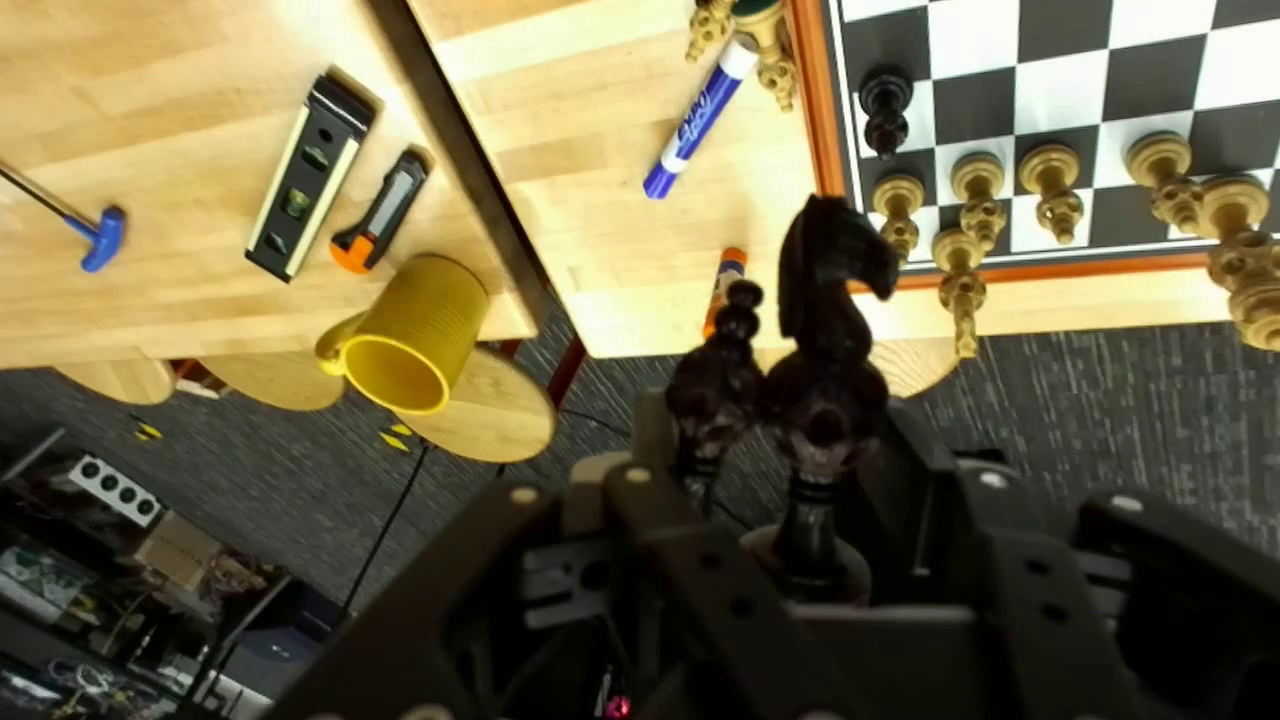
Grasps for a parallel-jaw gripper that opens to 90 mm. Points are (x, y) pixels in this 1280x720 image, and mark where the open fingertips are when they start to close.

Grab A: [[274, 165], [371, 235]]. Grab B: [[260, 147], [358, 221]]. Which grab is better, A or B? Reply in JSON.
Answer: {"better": "B", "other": "blocked"}

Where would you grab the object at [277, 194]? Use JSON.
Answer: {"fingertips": [[268, 164], [345, 214]]}

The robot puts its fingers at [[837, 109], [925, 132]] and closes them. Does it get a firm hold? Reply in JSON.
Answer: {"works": true}

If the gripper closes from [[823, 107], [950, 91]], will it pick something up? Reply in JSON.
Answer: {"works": true}

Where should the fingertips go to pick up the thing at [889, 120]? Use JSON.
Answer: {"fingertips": [[848, 131], [926, 91]]}

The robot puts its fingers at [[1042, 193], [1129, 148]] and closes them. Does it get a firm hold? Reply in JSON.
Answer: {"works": false, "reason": "misses"}

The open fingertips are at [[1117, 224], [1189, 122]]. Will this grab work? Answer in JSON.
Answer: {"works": true}

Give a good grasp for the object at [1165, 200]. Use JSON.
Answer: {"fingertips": [[1120, 198], [1218, 158]]}

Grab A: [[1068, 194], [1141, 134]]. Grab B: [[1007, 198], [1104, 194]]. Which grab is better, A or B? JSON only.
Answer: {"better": "B", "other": "finger_hits_object"}

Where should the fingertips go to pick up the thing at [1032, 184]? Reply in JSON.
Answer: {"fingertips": [[1018, 193], [1092, 199]]}

